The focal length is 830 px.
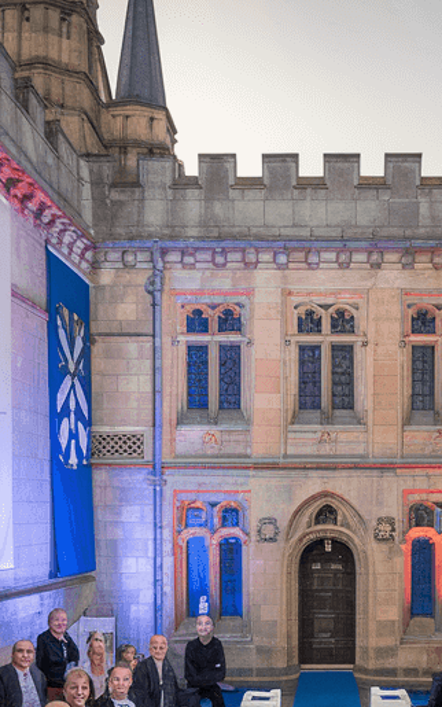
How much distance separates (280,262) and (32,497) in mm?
5713

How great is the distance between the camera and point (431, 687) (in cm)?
1154

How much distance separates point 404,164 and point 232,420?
5119mm

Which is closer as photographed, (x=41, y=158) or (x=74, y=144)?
(x=41, y=158)

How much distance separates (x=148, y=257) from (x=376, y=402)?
4.52 m

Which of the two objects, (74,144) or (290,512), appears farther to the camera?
(74,144)

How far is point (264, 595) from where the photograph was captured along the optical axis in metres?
13.4

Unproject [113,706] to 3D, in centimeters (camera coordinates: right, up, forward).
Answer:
(-100, -320, 730)

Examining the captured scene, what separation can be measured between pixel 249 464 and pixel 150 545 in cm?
215

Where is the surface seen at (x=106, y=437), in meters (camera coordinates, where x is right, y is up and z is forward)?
(-1.89, -1.46, 14.28)

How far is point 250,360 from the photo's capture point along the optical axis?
1425cm

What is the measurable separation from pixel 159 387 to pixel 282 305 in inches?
96.9

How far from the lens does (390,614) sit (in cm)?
1311

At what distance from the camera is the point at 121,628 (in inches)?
537

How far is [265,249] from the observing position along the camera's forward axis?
14.4 m

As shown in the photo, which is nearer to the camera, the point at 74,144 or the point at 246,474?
the point at 246,474

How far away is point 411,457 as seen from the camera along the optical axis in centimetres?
1361

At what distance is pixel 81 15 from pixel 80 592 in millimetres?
10313

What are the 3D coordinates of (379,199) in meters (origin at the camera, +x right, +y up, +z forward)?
(2.67, 2.48, 14.34)

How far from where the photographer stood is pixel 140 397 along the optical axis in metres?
14.3

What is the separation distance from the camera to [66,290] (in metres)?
13.4
